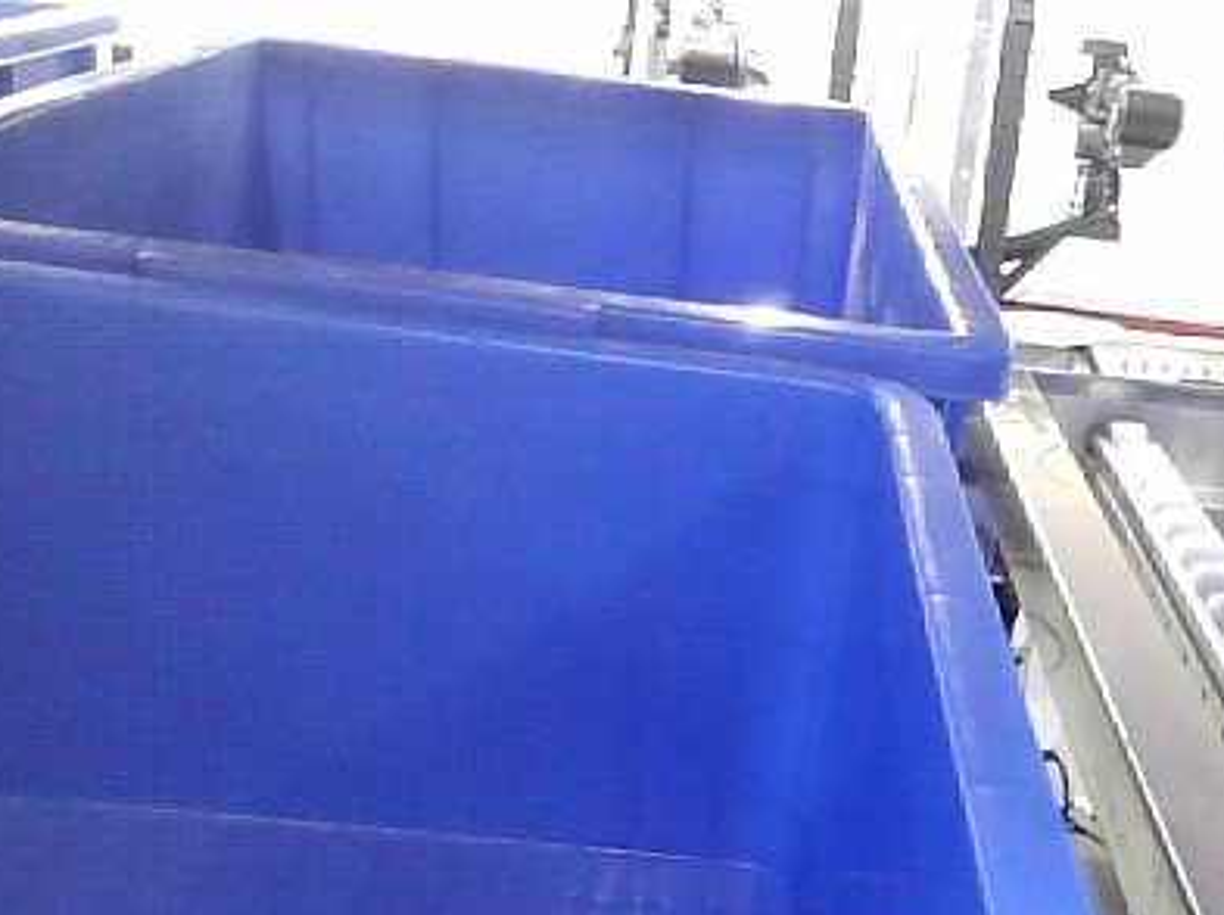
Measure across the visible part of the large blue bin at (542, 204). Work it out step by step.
Actual span ~ 36.4 cm
Opposite edges: (16, 109), (978, 284)
Apparent span = sqrt((978 - 16)**2 + (284 - 109)**2) = 978 px
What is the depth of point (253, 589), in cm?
43.1
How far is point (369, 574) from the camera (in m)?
0.430
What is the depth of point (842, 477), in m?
0.418
